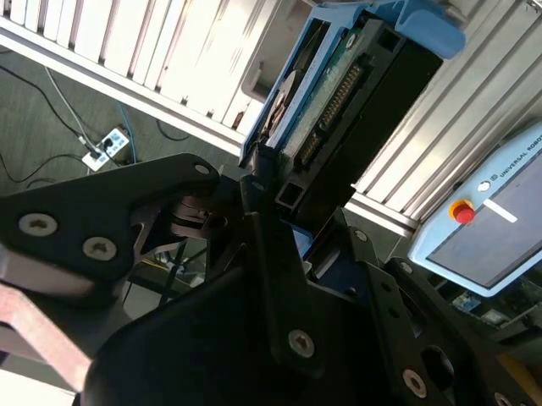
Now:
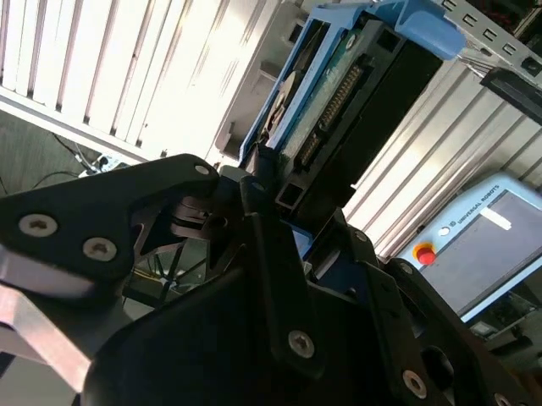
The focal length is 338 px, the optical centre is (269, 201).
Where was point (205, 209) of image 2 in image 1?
on the gripper
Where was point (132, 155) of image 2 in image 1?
[150, 101]
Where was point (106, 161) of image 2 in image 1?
[110, 143]
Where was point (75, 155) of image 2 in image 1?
[79, 136]
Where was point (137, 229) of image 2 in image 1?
on the gripper
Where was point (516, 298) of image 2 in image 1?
[528, 285]
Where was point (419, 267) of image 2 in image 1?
[455, 229]
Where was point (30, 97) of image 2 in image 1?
[41, 34]
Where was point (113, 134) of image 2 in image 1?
[129, 78]
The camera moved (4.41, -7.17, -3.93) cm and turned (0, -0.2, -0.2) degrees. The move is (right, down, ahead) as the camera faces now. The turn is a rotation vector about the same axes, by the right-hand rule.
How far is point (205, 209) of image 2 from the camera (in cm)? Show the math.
Same point in image 1: it moves with the camera, so can't triangulate
Estimated depth: about 10.8 cm
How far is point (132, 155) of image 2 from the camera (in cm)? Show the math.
Same point in image 1: (150, 101)
Lens distortion: small
Corrected for the turn = (150, 101) rotated by (0, 0.2, 0.2) degrees = (152, 101)
Shift in y = 101 - 155 = -54 px
Pixels from centre = 101 - 201 = -100 px
Depth = (focal length * move down - pixels from centre * move ahead) / shift = (338 * (-7.17) - (-100) * (-3.93)) / (-54) = (-2423.46 - 393) / (-54) = -2816.46 / (-54) = 52.2 cm
